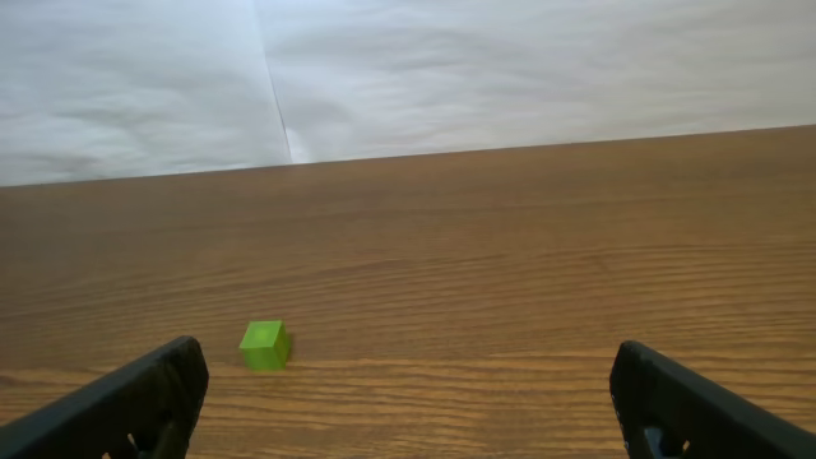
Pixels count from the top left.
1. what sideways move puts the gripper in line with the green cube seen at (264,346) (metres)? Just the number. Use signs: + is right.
-0.114
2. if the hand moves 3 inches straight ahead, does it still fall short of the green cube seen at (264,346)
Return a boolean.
True
